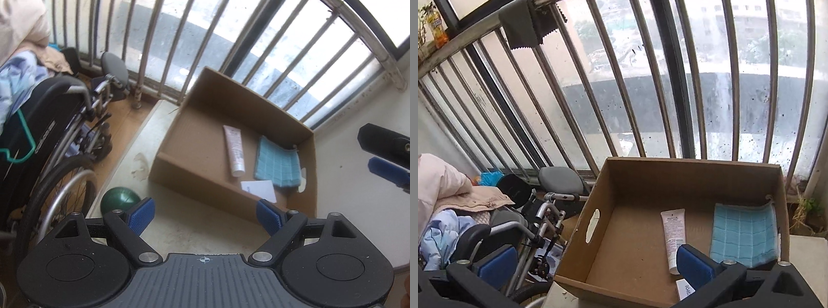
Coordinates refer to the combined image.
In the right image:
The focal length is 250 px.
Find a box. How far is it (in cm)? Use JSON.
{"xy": [633, 246], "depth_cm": 49.9}
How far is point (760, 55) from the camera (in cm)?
51.0
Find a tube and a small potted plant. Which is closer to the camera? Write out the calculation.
Tube: at (674, 230), depth ≈ 46.3 cm
Small potted plant: at (810, 212), depth ≈ 71.5 cm
Comparison: 46.3 < 71.5
Answer: tube
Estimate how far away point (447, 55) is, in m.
0.821
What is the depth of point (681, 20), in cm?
52.6
